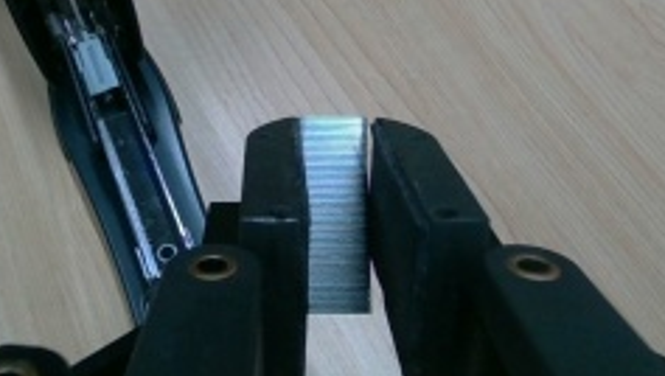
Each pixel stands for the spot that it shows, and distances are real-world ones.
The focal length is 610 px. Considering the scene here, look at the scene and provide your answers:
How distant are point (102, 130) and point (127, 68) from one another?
0.04 meters

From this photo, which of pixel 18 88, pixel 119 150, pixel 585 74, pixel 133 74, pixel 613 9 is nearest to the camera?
pixel 119 150

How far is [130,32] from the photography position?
0.814 feet

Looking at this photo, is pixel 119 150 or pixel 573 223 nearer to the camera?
pixel 119 150

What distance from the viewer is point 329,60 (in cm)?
30.1

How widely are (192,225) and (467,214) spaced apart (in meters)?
0.17

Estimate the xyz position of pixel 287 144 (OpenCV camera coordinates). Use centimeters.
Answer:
(-0.7, -0.7, 9.5)

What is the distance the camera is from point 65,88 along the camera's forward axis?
9.98 inches

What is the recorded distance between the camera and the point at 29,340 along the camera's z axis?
229 millimetres

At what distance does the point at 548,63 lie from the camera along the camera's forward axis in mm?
308

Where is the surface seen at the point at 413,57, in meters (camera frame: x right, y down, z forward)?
(0.040, -0.066, 0.305)

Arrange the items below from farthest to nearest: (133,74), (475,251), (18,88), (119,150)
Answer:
(18,88) → (133,74) → (119,150) → (475,251)

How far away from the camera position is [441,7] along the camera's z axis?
0.32 m

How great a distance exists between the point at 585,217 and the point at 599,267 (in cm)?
2.2

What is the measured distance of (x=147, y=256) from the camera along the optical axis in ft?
0.73

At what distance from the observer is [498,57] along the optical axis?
12.14 inches

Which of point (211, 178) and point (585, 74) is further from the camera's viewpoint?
point (585, 74)

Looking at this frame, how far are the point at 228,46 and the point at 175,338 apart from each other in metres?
0.26

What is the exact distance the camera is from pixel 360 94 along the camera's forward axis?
0.961ft

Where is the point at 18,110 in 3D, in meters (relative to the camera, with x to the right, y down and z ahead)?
(-0.149, -0.036, 0.276)

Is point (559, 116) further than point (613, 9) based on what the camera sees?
No

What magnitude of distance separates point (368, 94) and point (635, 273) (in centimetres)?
13.5

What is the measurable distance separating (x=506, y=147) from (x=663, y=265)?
78mm
